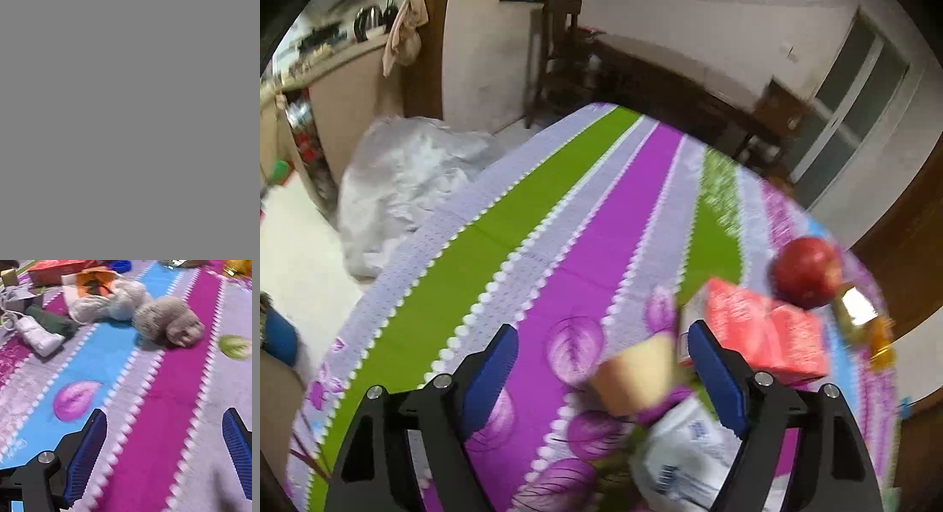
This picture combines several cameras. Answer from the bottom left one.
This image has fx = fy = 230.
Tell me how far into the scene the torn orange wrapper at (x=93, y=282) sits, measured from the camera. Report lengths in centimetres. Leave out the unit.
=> 27.4
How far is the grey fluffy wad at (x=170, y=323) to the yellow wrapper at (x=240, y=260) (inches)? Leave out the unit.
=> 9.0
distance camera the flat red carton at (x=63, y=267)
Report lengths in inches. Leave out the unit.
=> 13.6
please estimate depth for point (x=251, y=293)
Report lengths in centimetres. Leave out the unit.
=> 27.4
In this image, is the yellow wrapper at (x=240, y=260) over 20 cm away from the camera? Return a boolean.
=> true
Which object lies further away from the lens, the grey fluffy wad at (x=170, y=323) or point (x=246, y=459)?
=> grey fluffy wad at (x=170, y=323)
